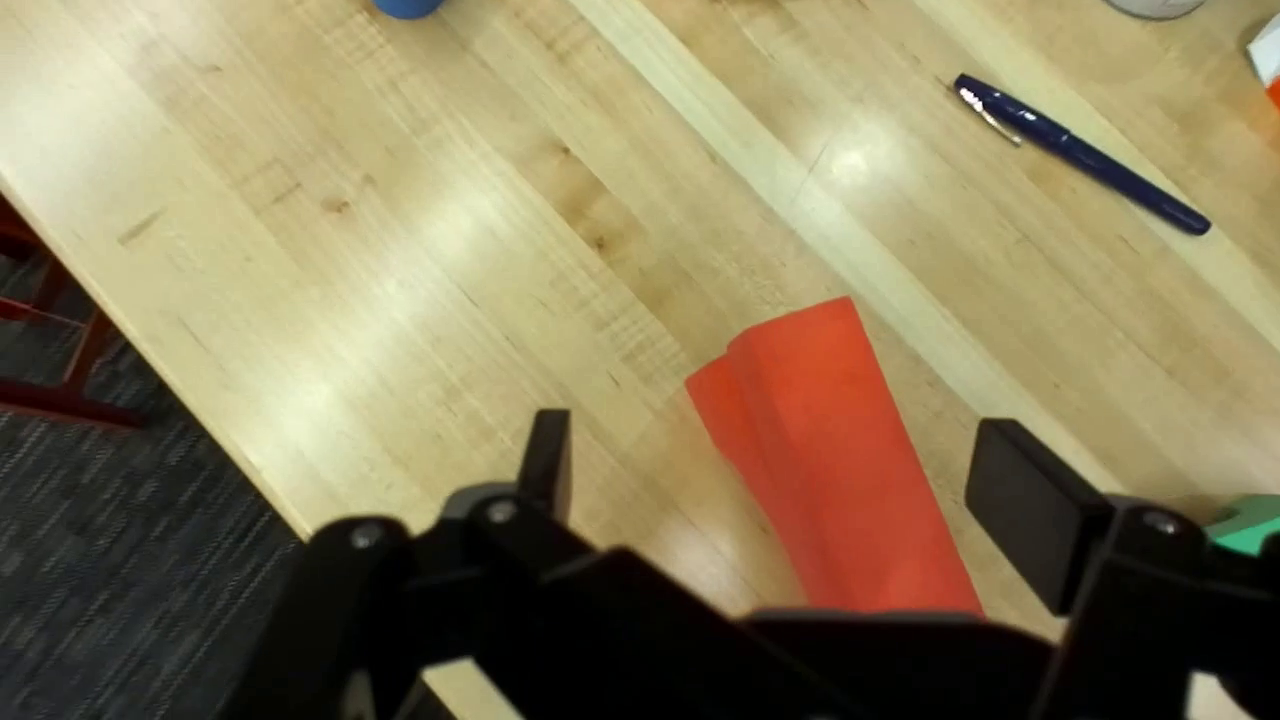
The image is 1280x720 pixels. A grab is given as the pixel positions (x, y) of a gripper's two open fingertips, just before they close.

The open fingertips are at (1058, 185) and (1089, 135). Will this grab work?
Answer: Yes

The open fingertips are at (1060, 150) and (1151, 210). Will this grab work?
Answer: No

